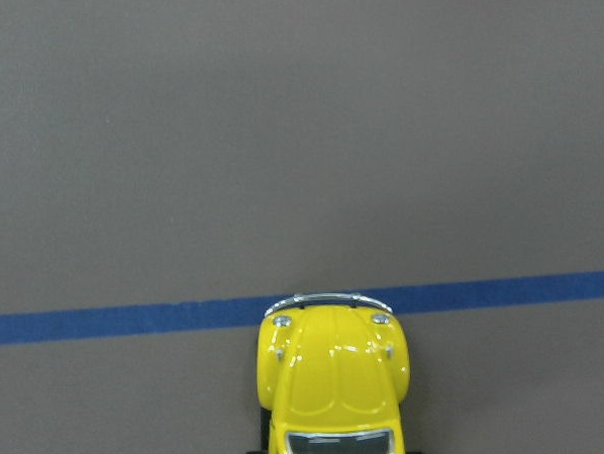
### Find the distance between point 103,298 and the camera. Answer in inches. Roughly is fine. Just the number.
6

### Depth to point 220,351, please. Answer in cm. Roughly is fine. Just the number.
16

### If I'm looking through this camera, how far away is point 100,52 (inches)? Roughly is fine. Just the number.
7

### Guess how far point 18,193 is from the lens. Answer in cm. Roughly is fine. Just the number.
17

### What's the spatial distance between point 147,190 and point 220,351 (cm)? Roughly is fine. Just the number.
6

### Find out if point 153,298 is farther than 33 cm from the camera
no

